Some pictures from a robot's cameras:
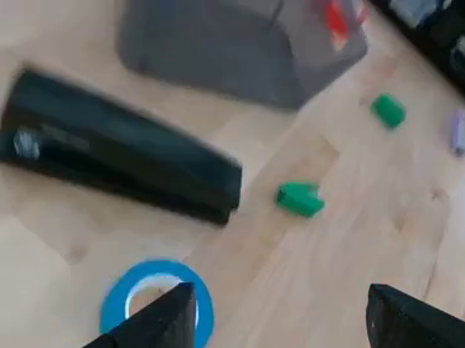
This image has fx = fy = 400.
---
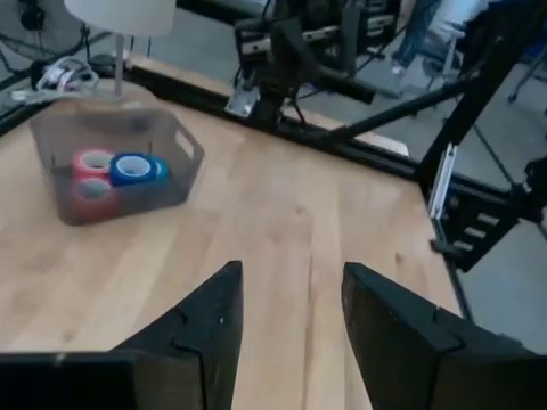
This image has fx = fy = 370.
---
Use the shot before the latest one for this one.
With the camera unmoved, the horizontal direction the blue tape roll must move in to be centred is right.
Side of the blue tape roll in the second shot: left.
